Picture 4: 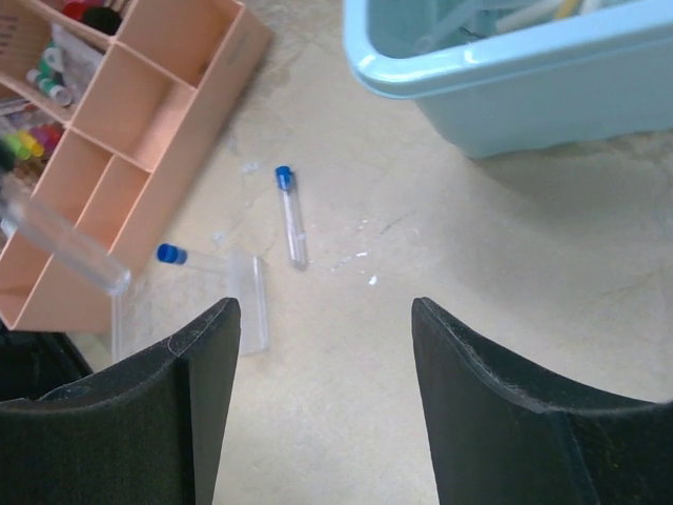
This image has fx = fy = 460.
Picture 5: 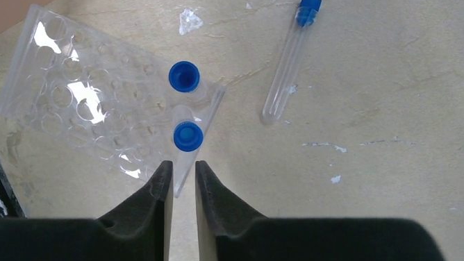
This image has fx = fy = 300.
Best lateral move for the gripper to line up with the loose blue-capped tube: right.
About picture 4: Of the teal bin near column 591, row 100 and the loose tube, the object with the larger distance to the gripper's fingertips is the loose tube.
